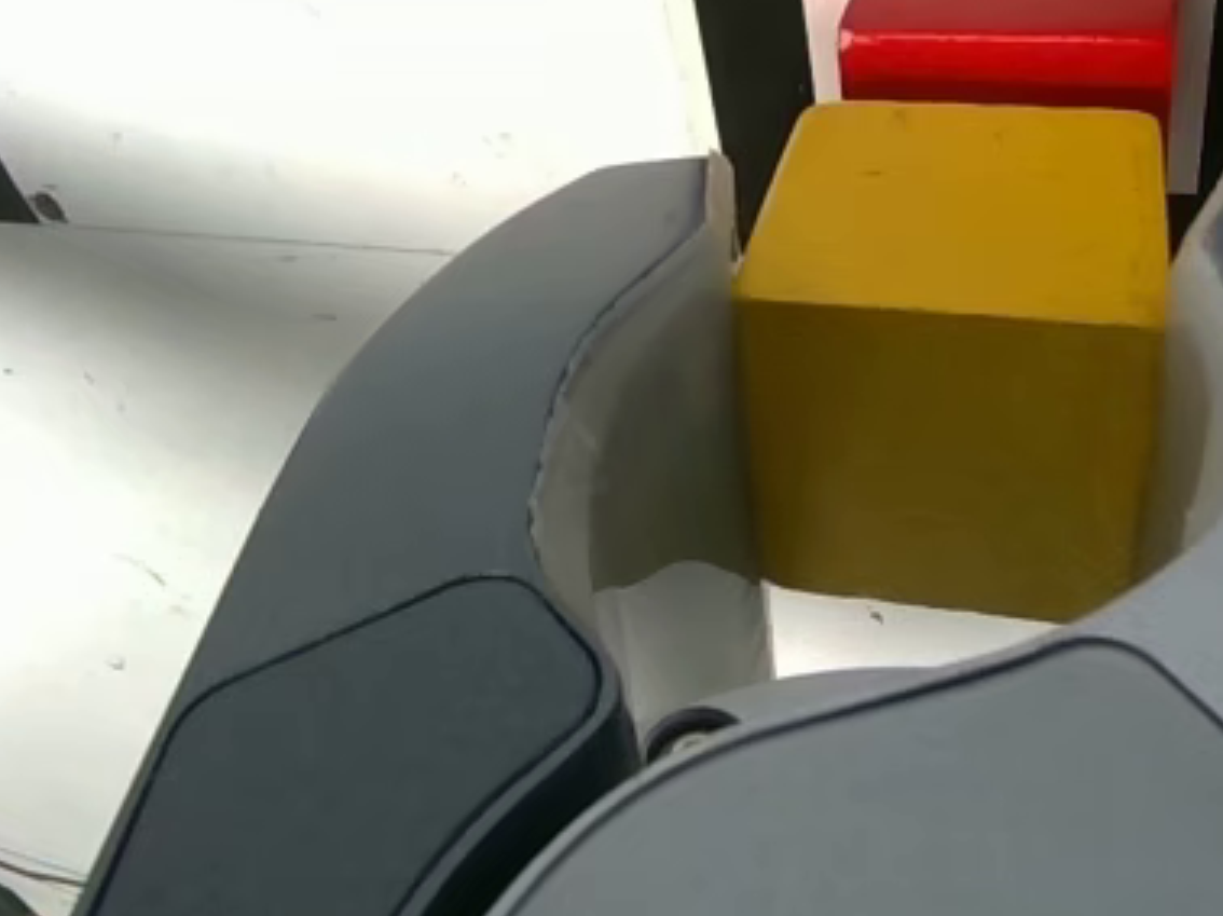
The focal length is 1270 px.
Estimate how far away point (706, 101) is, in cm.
21.6
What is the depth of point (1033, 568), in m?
0.122
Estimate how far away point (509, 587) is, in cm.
7.6
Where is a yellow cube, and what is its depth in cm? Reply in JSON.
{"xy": [956, 263], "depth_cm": 11.6}
